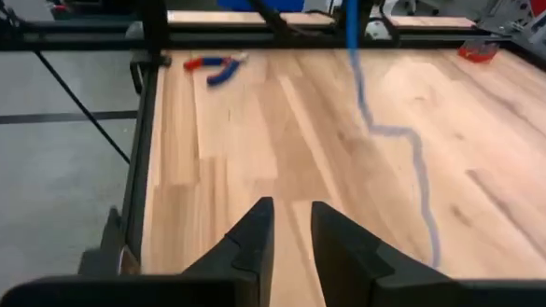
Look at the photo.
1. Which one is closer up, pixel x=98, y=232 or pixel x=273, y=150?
Pixel x=273, y=150.
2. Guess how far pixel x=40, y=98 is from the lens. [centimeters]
155.1 cm.
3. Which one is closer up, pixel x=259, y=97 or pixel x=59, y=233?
Pixel x=259, y=97.
